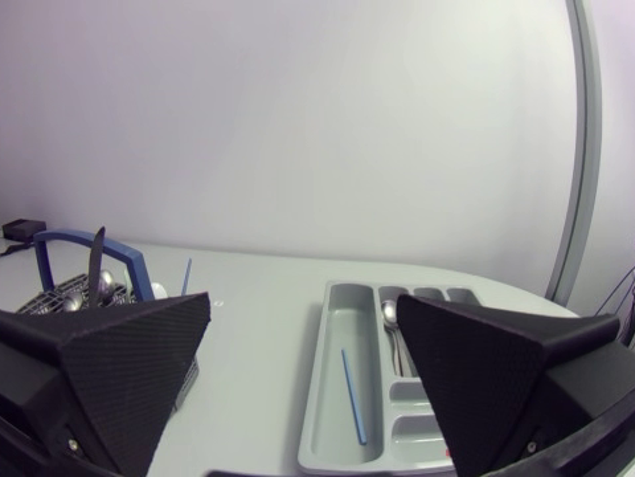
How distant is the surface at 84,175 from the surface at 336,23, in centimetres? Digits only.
92.3
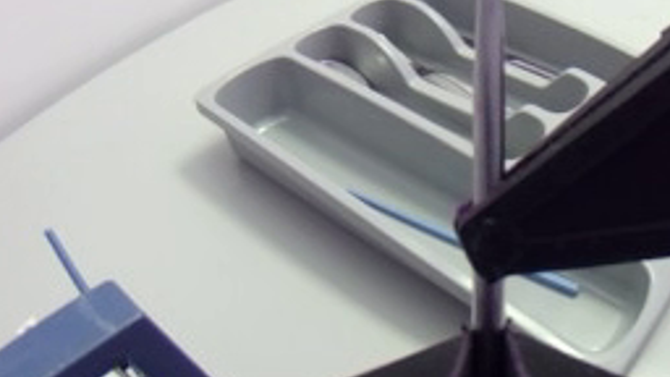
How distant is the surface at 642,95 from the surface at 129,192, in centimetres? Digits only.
45.1
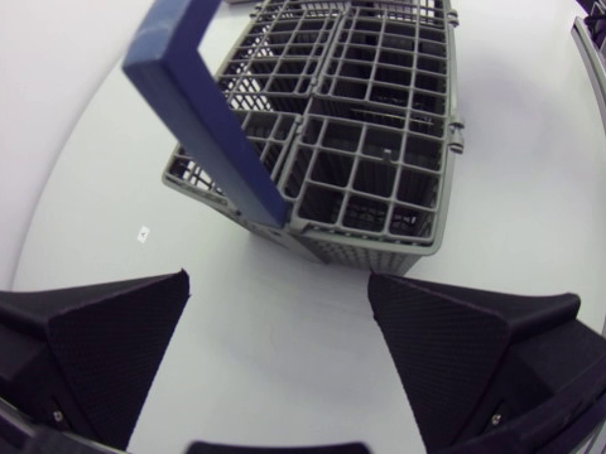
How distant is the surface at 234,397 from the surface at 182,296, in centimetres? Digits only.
18.0
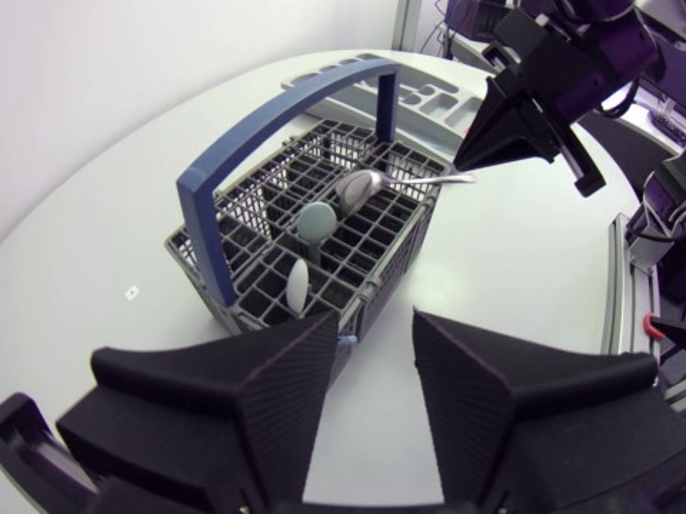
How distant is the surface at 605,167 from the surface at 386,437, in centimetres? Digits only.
71.3
